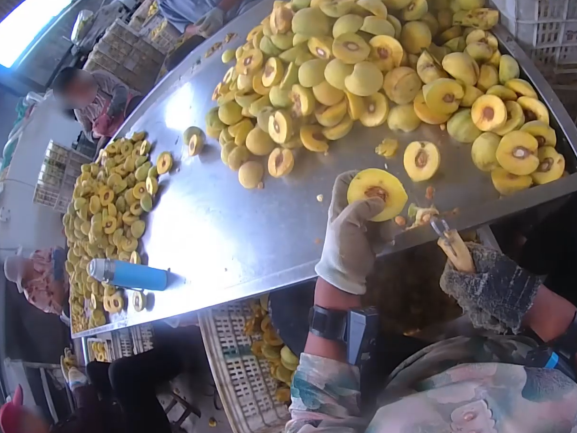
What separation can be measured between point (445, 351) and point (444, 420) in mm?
152

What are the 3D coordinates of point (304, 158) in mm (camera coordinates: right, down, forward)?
(32, -122, 605)

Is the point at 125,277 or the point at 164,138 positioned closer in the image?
the point at 125,277

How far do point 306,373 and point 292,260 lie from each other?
248 mm

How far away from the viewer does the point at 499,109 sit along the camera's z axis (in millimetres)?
326

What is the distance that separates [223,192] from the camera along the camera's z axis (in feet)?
2.322

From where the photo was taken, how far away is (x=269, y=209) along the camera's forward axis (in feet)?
1.983

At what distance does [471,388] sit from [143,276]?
2.601 feet

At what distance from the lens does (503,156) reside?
0.320 meters

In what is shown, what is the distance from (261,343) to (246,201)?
18.42 inches

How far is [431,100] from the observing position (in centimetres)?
38.4

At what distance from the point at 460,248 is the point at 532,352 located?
147 millimetres

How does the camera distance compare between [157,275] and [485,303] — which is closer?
[485,303]

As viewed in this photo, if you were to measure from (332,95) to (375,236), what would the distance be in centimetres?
28.2

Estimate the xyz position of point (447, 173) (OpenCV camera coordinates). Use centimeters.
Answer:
(25.5, -7.4, 42.4)

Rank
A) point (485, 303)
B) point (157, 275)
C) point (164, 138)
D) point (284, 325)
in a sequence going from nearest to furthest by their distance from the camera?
point (485, 303) → point (284, 325) → point (157, 275) → point (164, 138)

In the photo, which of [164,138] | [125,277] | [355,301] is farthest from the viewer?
[164,138]

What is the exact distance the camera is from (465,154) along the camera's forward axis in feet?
1.371

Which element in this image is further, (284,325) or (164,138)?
(164,138)

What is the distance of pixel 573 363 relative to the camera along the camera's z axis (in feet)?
0.548

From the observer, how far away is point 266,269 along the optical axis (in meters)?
0.568

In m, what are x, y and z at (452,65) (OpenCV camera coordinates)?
(0.236, -0.242, 0.358)

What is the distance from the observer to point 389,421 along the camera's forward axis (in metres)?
0.230
